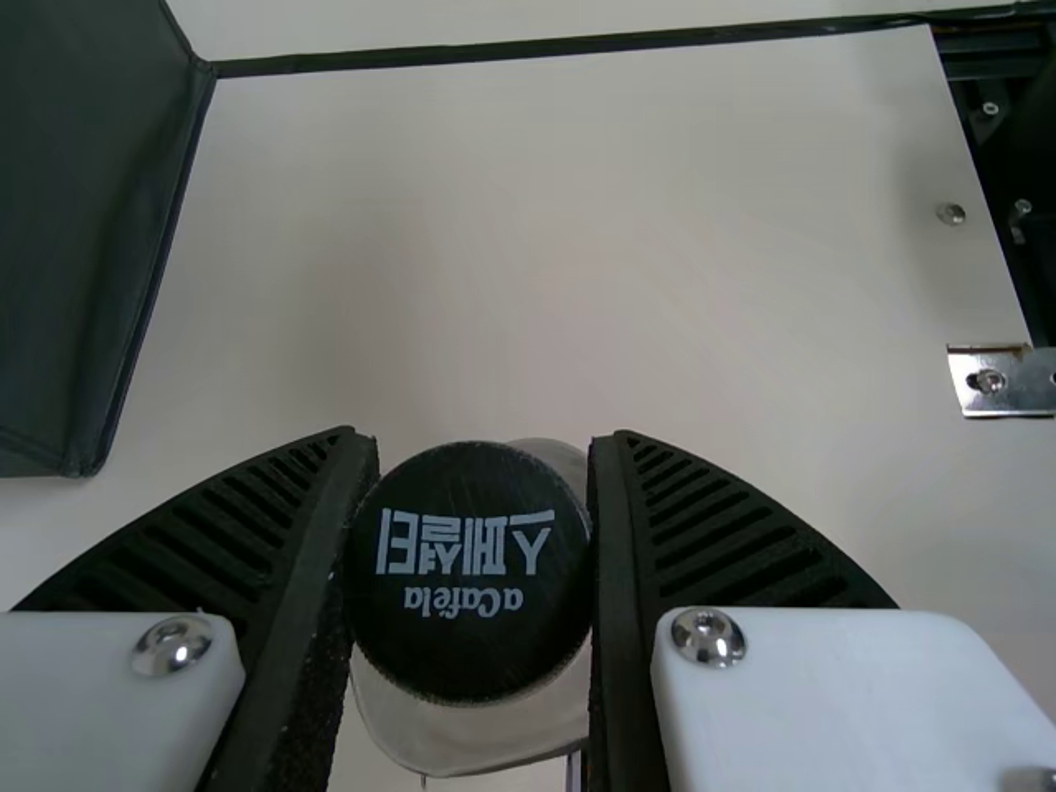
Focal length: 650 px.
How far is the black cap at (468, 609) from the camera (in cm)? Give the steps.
Real size ≈ 3.8 cm
Endpoints: (468, 443), (468, 702)
Size in pixels = 702 - 443 = 259 px
Depth = focal length * real size / size in pixels = 650 * 3.8 / 259 = 9.5 cm
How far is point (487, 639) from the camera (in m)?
0.091
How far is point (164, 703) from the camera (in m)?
0.061
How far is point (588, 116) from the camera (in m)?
0.384
